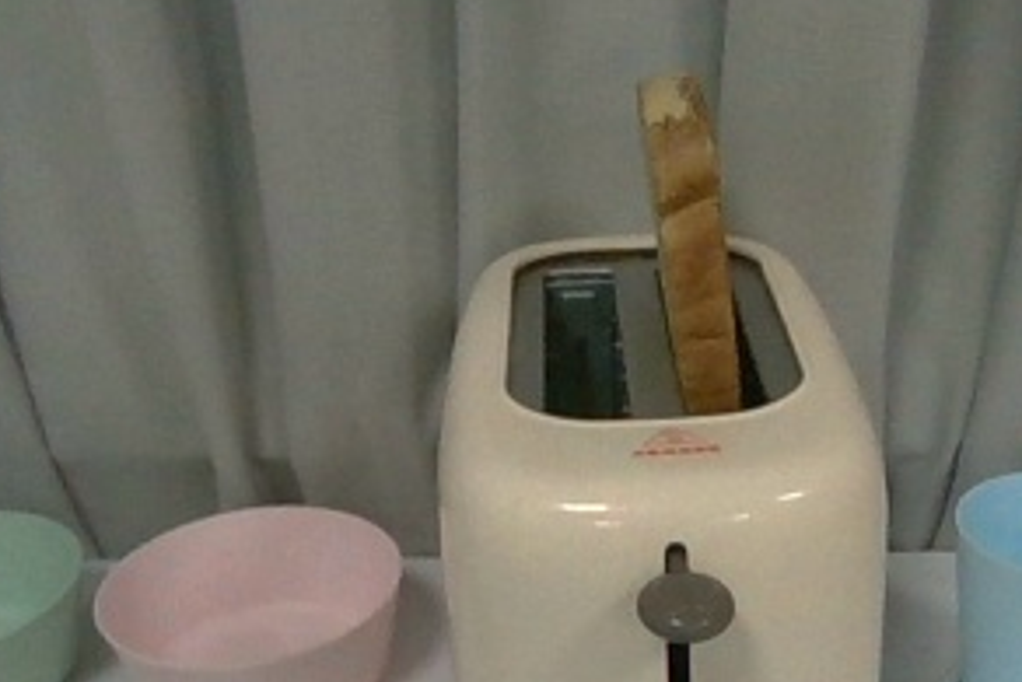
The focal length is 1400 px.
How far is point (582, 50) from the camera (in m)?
0.504
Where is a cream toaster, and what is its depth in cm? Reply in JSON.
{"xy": [666, 575], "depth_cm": 35.2}
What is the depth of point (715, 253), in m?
0.412
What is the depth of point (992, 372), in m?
0.569
